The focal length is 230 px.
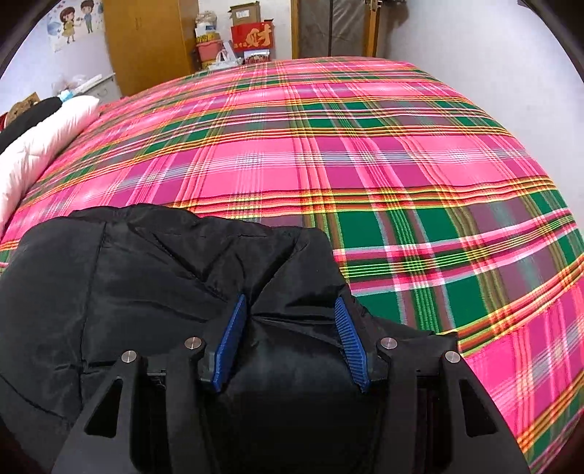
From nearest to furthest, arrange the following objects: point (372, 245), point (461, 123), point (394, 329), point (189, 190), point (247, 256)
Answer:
point (394, 329)
point (247, 256)
point (372, 245)
point (189, 190)
point (461, 123)

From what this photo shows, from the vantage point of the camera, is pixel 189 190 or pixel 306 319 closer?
pixel 306 319

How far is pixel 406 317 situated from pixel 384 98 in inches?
15.78

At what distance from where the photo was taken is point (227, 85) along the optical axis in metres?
0.470

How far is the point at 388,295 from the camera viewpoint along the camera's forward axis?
0.470 ft

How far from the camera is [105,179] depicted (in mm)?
258

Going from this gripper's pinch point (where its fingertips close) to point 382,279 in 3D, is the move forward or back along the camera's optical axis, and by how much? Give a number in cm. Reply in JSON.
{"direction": "forward", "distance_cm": 2.1}

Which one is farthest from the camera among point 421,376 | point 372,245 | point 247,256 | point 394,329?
point 372,245

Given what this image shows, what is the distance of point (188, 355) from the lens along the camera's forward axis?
0.067 meters

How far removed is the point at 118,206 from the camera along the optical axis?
213 millimetres

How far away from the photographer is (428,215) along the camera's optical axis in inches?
6.98

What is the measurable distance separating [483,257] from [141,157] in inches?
18.00

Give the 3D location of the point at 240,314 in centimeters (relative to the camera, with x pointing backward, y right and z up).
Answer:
(-10.2, -2.4, -3.4)

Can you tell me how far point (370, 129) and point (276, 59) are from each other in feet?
7.467

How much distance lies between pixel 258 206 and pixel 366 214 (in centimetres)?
9.6

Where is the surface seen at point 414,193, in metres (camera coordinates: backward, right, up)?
(-0.193, 0.123, 0.051)

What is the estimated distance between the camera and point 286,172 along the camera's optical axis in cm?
22.4

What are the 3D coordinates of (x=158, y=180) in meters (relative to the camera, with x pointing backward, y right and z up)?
(-0.234, -0.161, 0.079)

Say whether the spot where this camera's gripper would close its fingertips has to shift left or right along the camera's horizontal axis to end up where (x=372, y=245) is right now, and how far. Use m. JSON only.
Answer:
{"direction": "right", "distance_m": 0.063}

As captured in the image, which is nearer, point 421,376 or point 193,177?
point 421,376

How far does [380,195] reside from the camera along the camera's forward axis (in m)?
0.195

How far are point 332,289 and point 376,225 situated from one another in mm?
84

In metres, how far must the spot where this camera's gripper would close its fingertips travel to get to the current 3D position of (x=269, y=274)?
0.023

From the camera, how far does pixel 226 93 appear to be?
42.1cm

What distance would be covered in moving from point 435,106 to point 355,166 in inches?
11.21

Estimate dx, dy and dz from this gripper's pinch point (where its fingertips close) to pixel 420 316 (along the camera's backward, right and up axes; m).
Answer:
(-0.003, 0.090, -0.014)

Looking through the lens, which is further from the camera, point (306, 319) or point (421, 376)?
point (306, 319)
